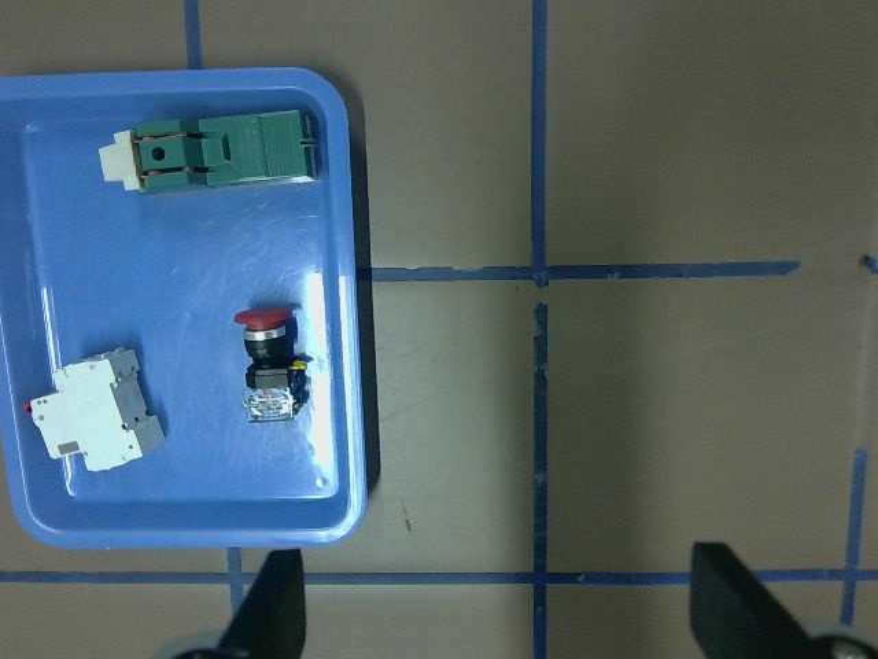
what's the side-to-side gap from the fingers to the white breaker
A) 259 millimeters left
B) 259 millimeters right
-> A
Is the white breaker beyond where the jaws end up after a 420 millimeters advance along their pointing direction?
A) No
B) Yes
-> A
